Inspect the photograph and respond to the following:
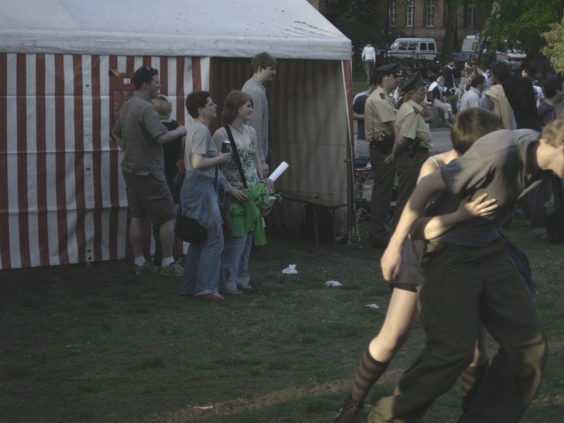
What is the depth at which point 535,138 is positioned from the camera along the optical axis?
5634 mm

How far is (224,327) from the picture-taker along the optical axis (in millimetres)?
10182

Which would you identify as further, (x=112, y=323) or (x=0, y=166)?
(x=0, y=166)

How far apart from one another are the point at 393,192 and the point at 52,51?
221 inches

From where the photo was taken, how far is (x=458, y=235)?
19.0 ft

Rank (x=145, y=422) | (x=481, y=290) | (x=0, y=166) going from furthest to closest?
1. (x=0, y=166)
2. (x=145, y=422)
3. (x=481, y=290)

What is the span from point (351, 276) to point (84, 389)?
18.4 ft

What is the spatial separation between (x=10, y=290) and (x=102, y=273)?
138 centimetres

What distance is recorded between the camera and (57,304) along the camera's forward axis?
37.1ft

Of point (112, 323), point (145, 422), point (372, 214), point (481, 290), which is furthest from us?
point (372, 214)

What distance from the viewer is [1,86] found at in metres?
12.5

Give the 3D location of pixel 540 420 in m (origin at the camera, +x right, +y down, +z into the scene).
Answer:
(1.31, 1.06, 7.00)

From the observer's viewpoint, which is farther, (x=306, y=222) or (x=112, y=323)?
(x=306, y=222)

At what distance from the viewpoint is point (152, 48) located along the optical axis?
1337 cm

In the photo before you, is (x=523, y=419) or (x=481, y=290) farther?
(x=523, y=419)

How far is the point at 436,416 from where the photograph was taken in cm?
710

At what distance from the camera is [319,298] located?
38.3 ft

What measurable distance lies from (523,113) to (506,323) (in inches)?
445

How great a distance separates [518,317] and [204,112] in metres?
5.81

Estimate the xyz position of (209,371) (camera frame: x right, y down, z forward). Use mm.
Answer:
(-441, 981, 8423)

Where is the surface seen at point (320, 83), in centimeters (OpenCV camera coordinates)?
(45, -149, 1599)

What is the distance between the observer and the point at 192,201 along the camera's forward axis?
10961 mm

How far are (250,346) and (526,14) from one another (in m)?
60.2
